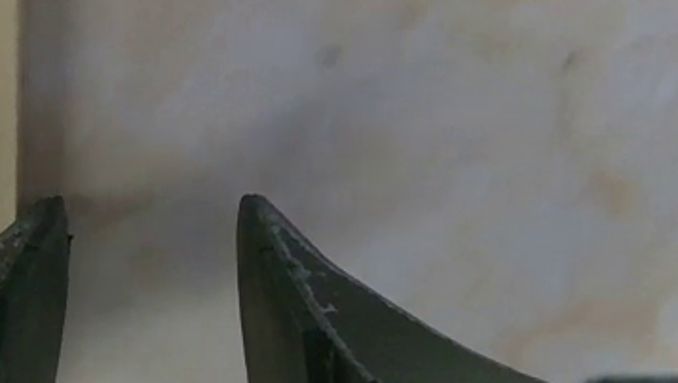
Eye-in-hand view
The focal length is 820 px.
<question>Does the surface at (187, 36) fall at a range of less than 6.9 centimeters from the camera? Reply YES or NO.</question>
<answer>NO.</answer>
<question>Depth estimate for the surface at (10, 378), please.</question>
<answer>9.0 centimeters.</answer>
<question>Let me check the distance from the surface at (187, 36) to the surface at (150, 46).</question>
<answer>0.6 centimeters.</answer>
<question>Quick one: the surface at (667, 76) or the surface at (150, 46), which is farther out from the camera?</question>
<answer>The surface at (667, 76).</answer>
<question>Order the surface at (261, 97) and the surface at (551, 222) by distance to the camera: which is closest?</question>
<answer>The surface at (261, 97).</answer>
